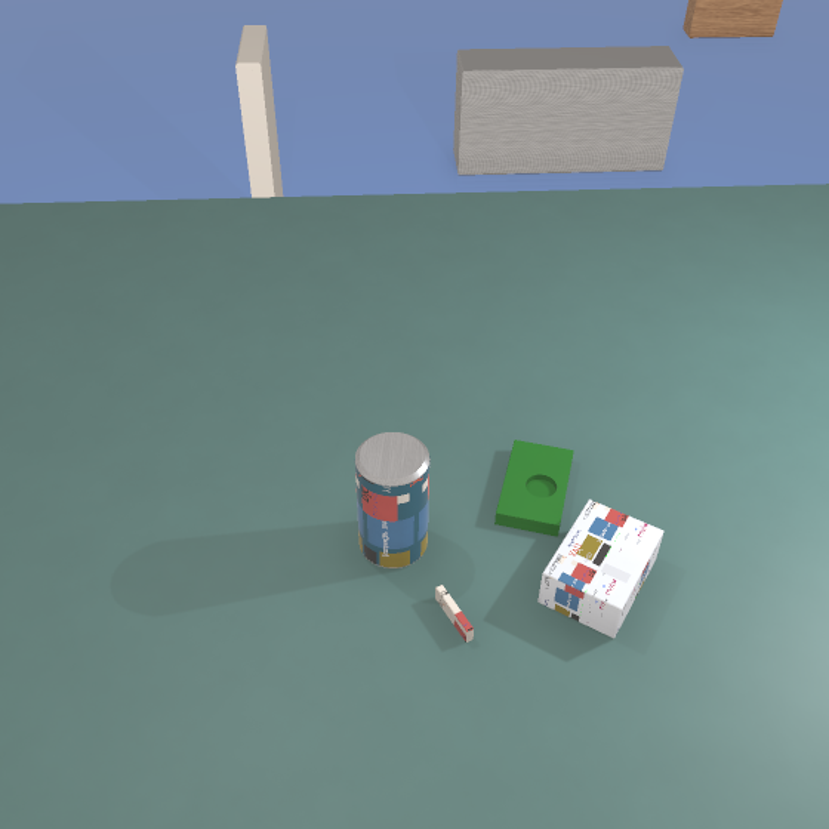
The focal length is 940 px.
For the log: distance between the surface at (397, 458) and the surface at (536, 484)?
7.6 in
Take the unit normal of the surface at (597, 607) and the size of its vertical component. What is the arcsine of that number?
1 deg
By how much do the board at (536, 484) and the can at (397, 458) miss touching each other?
2.7 in
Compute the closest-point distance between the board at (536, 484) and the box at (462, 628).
4.0 in
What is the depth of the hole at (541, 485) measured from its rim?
0.3 in
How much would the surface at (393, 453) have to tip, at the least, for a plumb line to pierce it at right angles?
0 deg
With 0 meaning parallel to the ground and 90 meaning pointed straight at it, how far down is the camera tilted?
43 deg
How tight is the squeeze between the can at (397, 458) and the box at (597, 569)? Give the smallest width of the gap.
4.6 in
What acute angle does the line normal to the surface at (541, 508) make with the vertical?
0 deg
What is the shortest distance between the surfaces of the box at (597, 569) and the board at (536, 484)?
0.7 in
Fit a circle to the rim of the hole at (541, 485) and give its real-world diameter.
1.2 in
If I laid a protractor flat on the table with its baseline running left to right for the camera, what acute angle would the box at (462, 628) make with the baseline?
61 deg
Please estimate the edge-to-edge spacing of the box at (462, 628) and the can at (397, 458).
1.7 in
